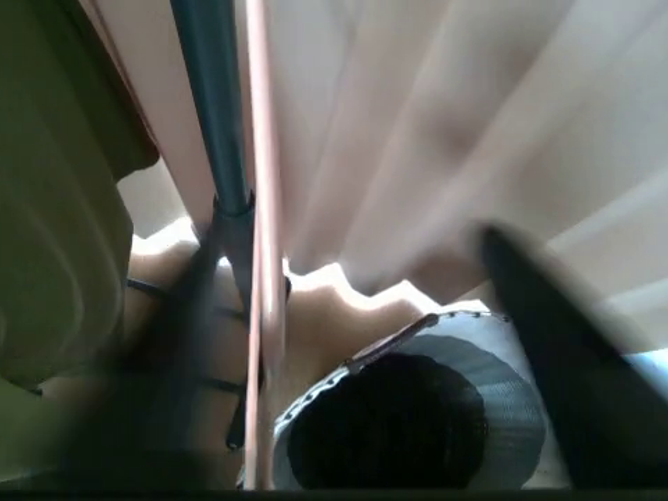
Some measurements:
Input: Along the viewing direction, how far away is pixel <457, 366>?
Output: 90.2 centimetres
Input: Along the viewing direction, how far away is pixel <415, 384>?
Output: 94.9 centimetres
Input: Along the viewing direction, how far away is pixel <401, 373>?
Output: 95.5 centimetres
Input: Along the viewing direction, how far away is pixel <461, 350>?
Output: 84.4 centimetres
